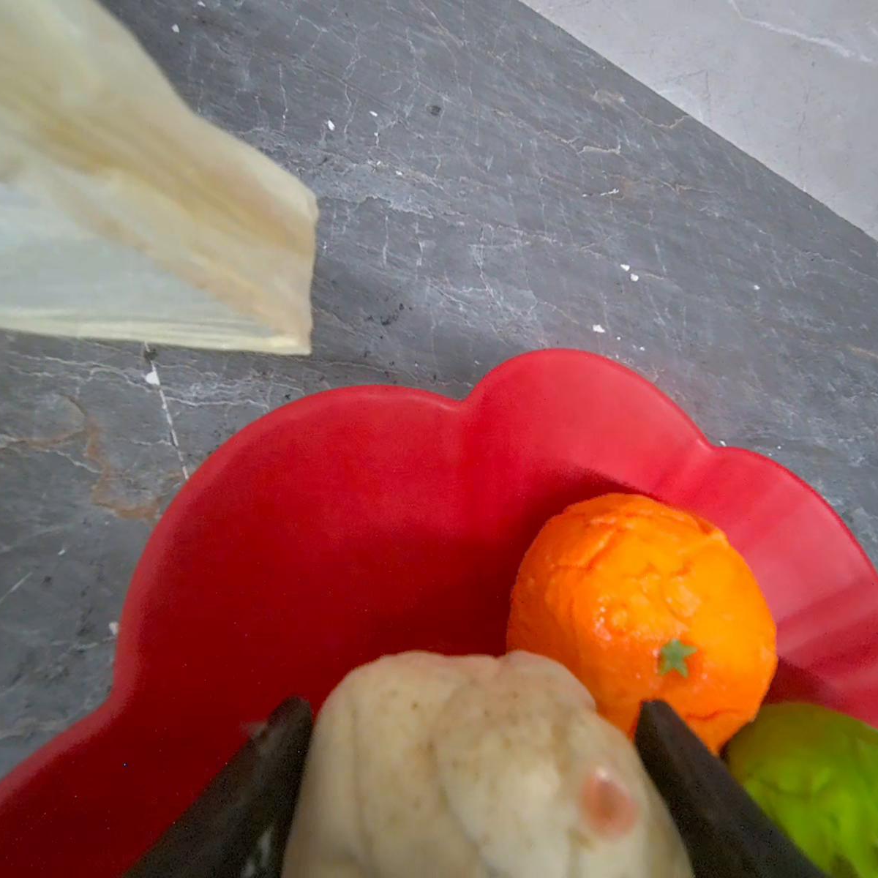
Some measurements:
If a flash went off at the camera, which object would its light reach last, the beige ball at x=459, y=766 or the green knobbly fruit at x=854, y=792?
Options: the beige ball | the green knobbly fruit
the green knobbly fruit
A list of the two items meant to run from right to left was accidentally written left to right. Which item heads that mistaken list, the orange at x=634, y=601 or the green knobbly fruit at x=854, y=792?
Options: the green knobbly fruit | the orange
the orange
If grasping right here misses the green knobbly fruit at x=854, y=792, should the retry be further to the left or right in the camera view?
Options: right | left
right
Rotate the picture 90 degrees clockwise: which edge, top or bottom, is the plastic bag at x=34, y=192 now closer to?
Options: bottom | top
top
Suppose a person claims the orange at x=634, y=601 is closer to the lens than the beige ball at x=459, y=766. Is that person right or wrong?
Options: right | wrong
wrong
